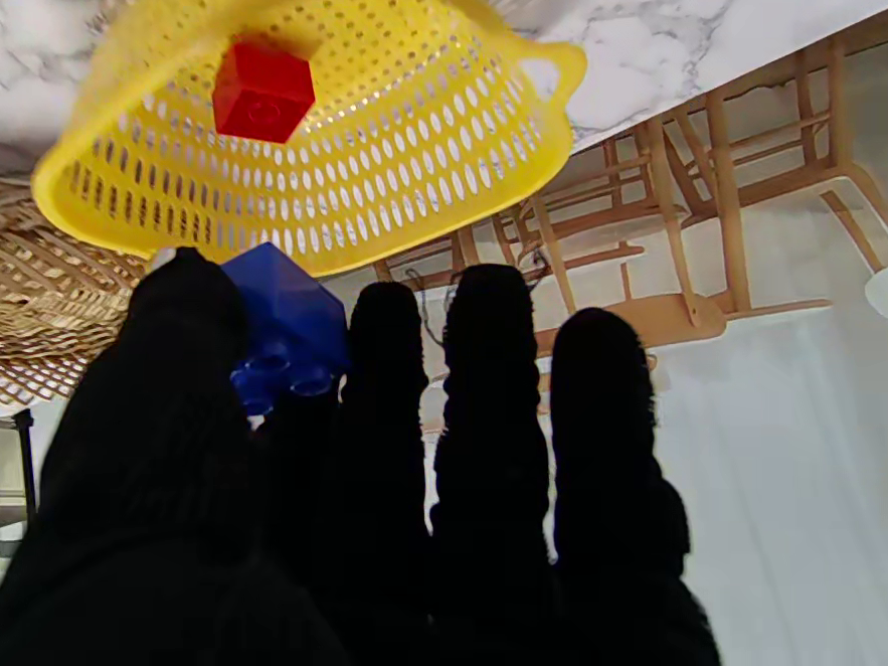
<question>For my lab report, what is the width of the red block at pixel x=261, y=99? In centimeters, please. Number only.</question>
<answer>3.8</answer>
